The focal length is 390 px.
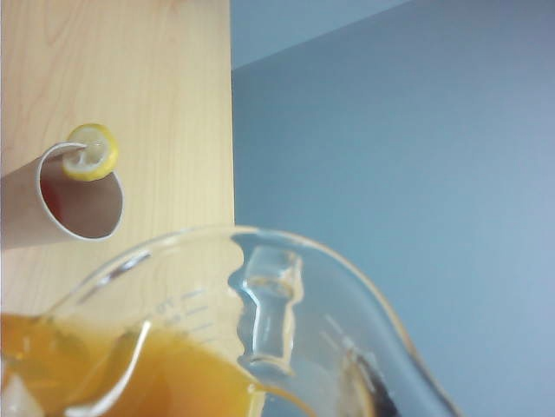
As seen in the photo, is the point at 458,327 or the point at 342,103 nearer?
the point at 458,327

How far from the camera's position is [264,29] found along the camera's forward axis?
235.1 centimetres

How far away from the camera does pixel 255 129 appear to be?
2.35 metres

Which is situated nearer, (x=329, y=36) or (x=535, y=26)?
(x=535, y=26)

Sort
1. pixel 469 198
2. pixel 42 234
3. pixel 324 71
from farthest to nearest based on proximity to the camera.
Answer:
pixel 324 71
pixel 469 198
pixel 42 234

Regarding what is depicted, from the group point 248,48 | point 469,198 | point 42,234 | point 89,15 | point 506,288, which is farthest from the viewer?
point 248,48

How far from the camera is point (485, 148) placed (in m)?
1.69

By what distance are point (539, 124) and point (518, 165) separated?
198 millimetres

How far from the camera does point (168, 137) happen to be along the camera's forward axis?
0.58 m

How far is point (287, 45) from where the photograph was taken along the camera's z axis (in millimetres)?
2478

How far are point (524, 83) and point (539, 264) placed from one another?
2.650ft

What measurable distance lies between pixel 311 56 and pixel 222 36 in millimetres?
1644

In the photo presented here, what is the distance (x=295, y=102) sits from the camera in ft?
7.54

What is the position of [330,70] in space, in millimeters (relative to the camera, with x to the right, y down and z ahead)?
(278, -783, 2270)

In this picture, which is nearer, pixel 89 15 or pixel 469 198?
pixel 89 15

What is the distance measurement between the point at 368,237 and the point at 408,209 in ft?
0.69

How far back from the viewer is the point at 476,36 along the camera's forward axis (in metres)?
1.92

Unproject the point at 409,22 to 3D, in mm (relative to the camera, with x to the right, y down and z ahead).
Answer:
(688, -999, 2144)

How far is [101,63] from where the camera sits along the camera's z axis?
0.48 meters

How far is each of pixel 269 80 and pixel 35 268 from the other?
2293mm

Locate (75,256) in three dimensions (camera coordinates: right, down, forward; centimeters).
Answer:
(-20.1, 4.8, 38.3)

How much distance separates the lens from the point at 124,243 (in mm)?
448

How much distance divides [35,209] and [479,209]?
164.5cm
